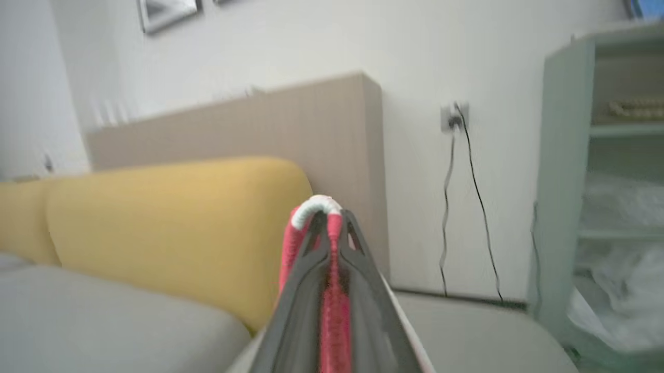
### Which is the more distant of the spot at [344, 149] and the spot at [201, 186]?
The spot at [344, 149]

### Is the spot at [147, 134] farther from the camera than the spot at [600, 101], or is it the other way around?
The spot at [147, 134]

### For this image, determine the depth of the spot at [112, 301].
26.5 inches

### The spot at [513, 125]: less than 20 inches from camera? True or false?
False

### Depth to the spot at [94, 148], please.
48.4 inches

